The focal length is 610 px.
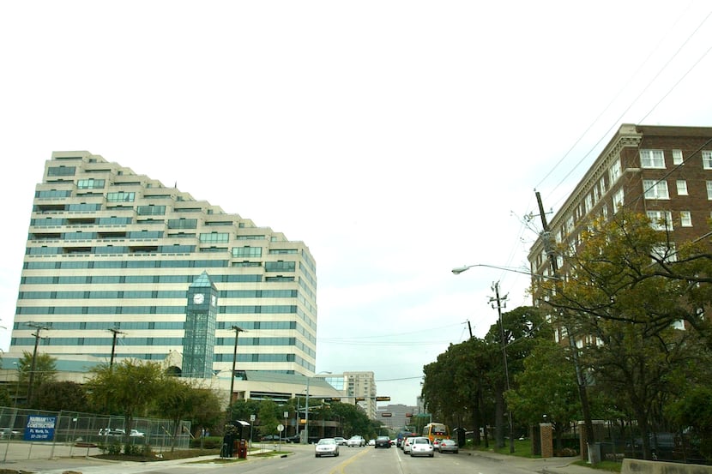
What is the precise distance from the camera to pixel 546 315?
90.5 feet

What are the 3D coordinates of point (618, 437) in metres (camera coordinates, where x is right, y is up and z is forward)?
(16.17, -12.35, 37.69)

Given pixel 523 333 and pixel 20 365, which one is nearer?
pixel 523 333

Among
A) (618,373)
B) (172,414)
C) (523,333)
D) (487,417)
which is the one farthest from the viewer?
(487,417)

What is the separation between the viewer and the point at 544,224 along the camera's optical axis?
30.4 meters

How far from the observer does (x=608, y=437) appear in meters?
39.7

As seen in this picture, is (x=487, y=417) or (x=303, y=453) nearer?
(x=303, y=453)

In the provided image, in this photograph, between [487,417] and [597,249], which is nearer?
[597,249]

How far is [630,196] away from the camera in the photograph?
54.2 m

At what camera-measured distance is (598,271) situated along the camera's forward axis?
2244 centimetres

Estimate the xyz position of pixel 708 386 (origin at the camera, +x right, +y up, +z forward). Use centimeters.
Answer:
(1474, -625, 2564)

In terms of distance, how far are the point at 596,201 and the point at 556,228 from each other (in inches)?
653

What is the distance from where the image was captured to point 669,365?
2338cm

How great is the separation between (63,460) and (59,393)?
41.7 m

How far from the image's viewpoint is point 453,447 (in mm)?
52656

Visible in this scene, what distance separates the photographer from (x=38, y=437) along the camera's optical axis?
99.7ft

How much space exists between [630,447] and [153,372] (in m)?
27.1

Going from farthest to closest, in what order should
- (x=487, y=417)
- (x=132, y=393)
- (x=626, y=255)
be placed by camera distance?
1. (x=487, y=417)
2. (x=132, y=393)
3. (x=626, y=255)

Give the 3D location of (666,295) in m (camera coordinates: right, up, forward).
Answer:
(11.10, -2.09, 21.92)

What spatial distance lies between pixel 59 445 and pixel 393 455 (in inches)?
922

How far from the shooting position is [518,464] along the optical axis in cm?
3531

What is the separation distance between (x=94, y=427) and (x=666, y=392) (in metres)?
35.8

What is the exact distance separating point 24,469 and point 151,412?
103 ft
